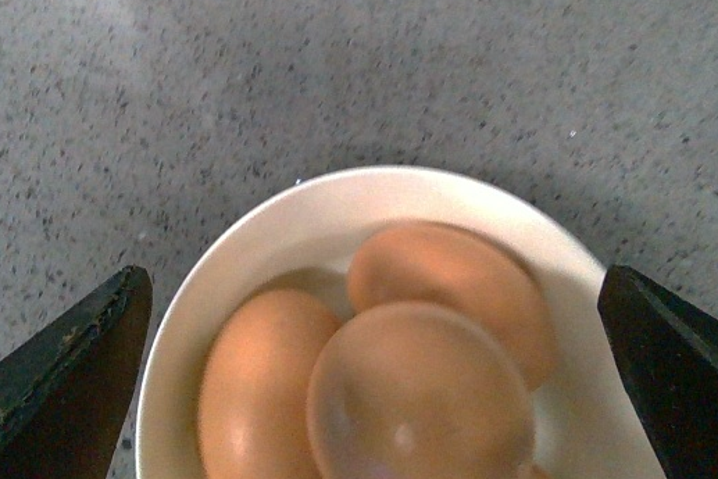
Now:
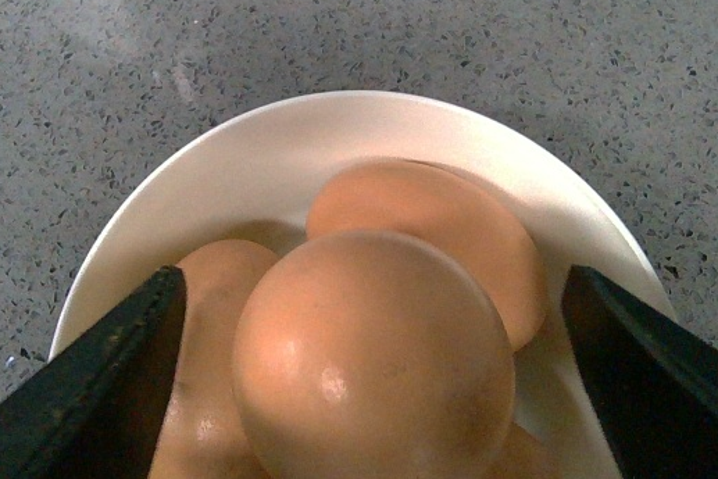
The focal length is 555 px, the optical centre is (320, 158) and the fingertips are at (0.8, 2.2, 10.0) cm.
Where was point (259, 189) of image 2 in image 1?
[302, 245]
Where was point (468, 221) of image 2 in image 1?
[488, 281]
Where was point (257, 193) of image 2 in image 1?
[301, 248]
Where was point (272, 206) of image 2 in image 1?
[315, 258]
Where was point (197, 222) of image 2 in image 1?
[250, 276]
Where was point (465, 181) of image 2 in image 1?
[482, 242]
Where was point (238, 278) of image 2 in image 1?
[293, 327]
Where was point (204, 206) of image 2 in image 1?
[256, 262]
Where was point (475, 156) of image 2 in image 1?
[491, 220]
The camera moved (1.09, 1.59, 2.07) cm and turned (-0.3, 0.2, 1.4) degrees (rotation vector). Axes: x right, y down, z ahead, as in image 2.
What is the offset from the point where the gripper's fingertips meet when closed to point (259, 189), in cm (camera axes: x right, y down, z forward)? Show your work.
Same point in image 1: (302, 245)
Lens distortion: small
Without the rotation = (302, 245) rotated by (0.3, -0.2, -1.4) degrees = (302, 242)
Parallax in y = 242 - 189 = 53 px
Pixels from centre = 242 - 158 = 84 px
Depth = (focal length * move down - pixels from centre * move ahead) / parallax = (555 * 1.59 - 84 * 2.07) / 53 = (882.45 - 173.88) / 53 = 708.57 / 53 = 13.4 cm
Right of the camera = (x - centre x) * depth / focal length = (259 - 320) * 13.4 / 555 = -1.5 cm
Down from the camera = (y - centre y) * depth / focal length = (189 - 158) * 13.4 / 555 = 0.7 cm
Offset = (right, down, depth) - fingertips = (-1.5, 0.7, 13.4) - (0.8, 2.2, 10.0) = (-2.3, -1.5, 3.4) cm
If I closed now, would that point be between the fingertips? no
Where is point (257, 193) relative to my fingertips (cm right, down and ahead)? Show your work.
Same point in image 1: (301, 248)
Lens distortion: small
Without the rotation = (301, 248) rotated by (0.3, -0.2, -1.4) degrees = (301, 245)
Parallax in y = 245 - 193 = 52 px
Pixels from centre = 245 - 158 = 87 px
Depth = (focal length * move down - pixels from centre * move ahead) / parallax = (555 * 1.59 - 87 * 2.07) / 52 = (882.45 - 180.09) / 52 = 702.36 / 52 = 13.5 cm
Right of the camera = (x - centre x) * depth / focal length = (257 - 320) * 13.5 / 555 = -1.5 cm
Down from the camera = (y - centre y) * depth / focal length = (193 - 158) * 13.5 / 555 = 0.9 cm
Offset = (right, down, depth) - fingertips = (-1.5, 0.9, 13.5) - (0.8, 2.2, 10.0) = (-2.3, -1.3, 3.5) cm
If I closed now, would that point be between the fingertips? no
